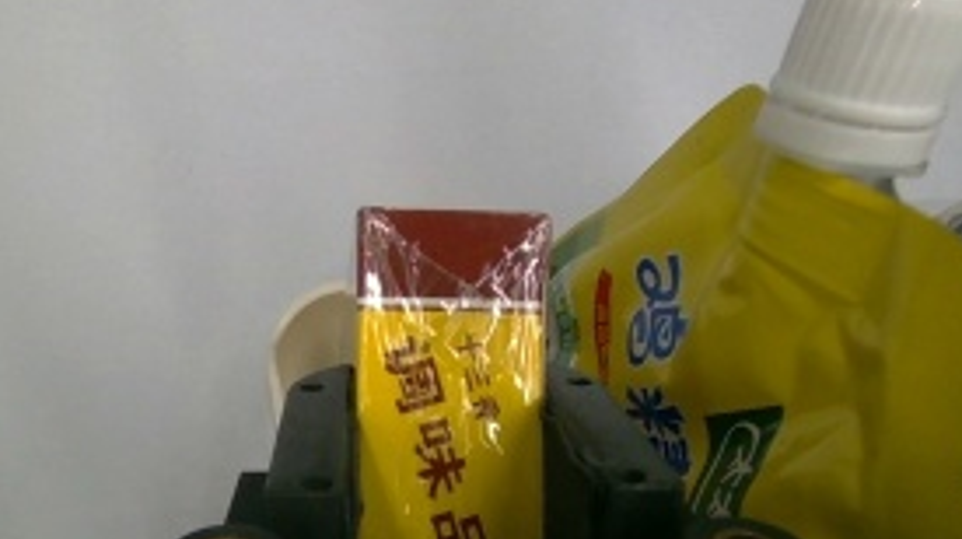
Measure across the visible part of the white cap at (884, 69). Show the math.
Actual size ≈ 1.8 cm
Endpoints: (795, 34), (944, 93)
Size in the image = √((944 - 795)² + (93 - 34)²) = 160 px
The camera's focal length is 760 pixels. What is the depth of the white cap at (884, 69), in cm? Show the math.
Distance = focal length · actual size / size in the image = 760 · 1.8 / 160 = 8.6 cm
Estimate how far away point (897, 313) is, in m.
0.087
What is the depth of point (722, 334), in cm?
11.9
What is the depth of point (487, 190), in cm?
29.8
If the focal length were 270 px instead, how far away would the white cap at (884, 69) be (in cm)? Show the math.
Distance = focal length · actual size / size in the image = 270 · 1.8 / 160 = 3.0 cm
